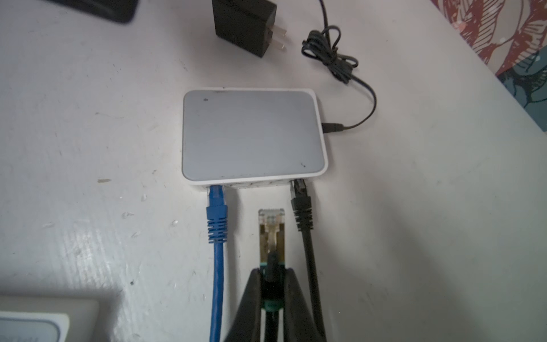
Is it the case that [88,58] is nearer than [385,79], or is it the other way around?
[88,58]

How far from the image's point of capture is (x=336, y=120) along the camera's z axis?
0.592 ft

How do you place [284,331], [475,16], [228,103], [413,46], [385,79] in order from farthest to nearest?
[475,16] → [413,46] → [385,79] → [228,103] → [284,331]

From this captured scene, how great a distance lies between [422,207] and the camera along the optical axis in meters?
0.169

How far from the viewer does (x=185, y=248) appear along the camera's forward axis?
0.131 meters

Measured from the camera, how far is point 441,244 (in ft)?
0.531

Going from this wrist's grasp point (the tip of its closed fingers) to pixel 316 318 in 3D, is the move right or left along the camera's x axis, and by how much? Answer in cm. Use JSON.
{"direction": "right", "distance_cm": 3.0}

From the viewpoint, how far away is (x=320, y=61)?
0.198 meters

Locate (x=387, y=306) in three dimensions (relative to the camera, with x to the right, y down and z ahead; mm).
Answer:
(84, 96, 141)

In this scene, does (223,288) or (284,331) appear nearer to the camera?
(284,331)

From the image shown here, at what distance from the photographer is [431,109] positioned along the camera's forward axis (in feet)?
0.671

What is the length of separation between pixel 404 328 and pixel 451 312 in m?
0.044

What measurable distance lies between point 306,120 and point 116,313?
0.560 ft

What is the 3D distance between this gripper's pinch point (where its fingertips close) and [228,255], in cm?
5.0

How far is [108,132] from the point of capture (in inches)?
5.67

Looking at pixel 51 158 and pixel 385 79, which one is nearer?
pixel 51 158

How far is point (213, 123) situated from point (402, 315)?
7.48 inches

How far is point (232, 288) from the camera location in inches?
5.05

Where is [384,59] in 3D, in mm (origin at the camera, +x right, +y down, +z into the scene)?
(125, -114, 214)

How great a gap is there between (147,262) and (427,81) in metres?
0.309

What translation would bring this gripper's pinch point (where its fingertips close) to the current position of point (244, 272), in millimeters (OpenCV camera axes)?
(-18, 17, 38)

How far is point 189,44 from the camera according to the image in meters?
0.178

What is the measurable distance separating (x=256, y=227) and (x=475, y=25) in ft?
1.284

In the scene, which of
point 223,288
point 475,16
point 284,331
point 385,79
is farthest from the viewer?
point 475,16

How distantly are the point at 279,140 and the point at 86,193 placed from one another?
0.137m

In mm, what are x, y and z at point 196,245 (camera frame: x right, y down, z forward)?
(-53, 50, 132)

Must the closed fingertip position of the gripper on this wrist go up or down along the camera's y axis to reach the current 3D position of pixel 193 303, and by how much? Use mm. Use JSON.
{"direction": "down", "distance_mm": 31}
